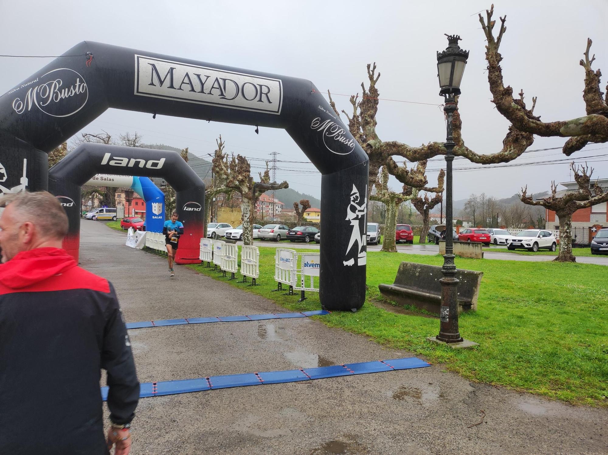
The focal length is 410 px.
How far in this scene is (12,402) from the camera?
1650mm

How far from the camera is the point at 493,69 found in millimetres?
7938

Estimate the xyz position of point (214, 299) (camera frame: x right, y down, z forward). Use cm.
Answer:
(-211, 169, 973)

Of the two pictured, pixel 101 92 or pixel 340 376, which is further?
pixel 101 92

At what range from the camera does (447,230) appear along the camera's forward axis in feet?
21.7

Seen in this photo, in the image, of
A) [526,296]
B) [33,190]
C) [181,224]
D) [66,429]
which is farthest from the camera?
[181,224]

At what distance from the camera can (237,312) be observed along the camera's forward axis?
27.4 feet

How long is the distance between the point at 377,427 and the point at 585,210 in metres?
58.2

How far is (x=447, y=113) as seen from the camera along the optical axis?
6520mm

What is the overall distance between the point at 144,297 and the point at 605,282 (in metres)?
13.7

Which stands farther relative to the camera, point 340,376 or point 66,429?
point 340,376

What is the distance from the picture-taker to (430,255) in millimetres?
22797

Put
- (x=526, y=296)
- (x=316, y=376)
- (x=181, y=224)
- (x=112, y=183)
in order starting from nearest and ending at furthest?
1. (x=316, y=376)
2. (x=526, y=296)
3. (x=181, y=224)
4. (x=112, y=183)

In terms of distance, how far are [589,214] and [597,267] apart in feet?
130

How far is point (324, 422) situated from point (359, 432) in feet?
1.11

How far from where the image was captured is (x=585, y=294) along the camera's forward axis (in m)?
10.5

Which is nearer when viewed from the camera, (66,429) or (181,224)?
(66,429)

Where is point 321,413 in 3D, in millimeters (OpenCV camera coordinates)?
(171, 1787, 3977)

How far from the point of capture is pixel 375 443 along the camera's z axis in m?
3.44

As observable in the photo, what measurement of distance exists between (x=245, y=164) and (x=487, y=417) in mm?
17736

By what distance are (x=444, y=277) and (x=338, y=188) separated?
8.97 feet

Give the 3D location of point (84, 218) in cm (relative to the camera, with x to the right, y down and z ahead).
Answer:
(-3225, -134, 6097)

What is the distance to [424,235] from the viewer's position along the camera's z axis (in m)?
37.4
